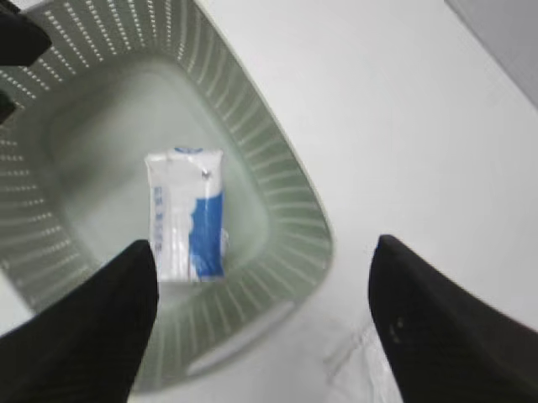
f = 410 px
How far does the TCP still need to travel forward to reach the level of the milk @ x=187, y=213 (centimetres)?
About 9.6 centimetres.
Tell me the sideways offset of the milk @ x=187, y=213 relative to the end effector. Answer in centimetres.
Left: 4.1 centimetres.
